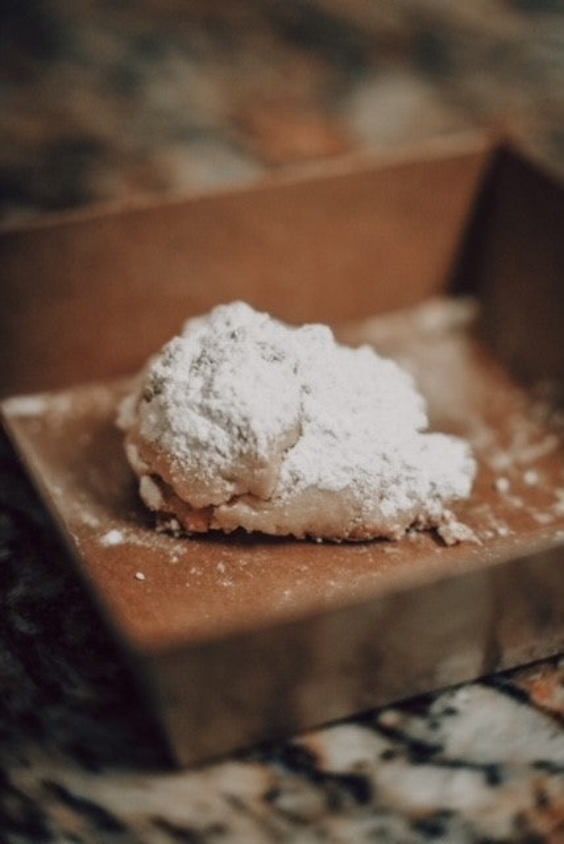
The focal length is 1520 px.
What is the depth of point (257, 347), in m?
0.301
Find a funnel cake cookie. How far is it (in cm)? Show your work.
Position in the image: (285, 434)
Opposite edges: (124, 400), (472, 476)
Size in pixels = √((472 - 124)² + (476 - 400)²) = 356 px
True size ≈ 7.0 cm
Distance from the camera = focal length × true size / size in pixels = 1520 × 7.0 / 356 = 29.9 cm
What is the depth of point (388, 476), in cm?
29.9
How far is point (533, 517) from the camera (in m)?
0.318
